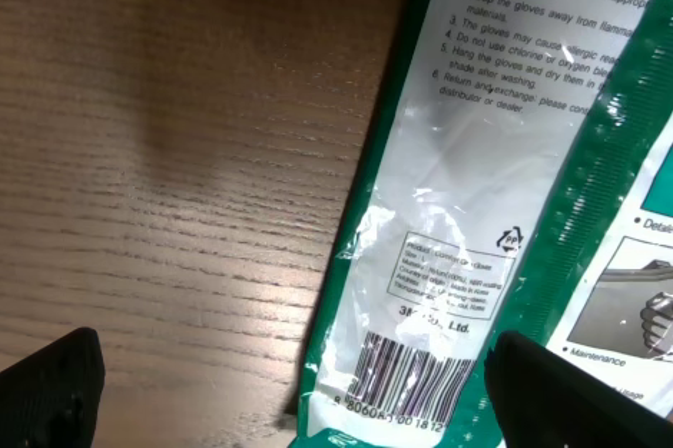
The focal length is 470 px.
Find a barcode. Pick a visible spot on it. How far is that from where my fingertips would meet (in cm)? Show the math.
Where the fingertips would meet: pixel (287, 355), depth ~ 9.5 cm
Barcode: pixel (408, 384), depth ~ 15.2 cm
Forward = object depth - fingertip depth = 15.2 - 9.5 = 5.7 cm
Right of the fingertips ~ 3.9 cm
Down from the fingertips ~ 3.0 cm
Total distance = sqrt(forward**2 + right**2 + down**2) = sqrt(5.7**2 + 3.9**2 + 3.0**2) = 7.5 cm
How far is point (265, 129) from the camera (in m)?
0.134
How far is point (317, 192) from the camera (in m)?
0.140
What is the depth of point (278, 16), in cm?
12.3
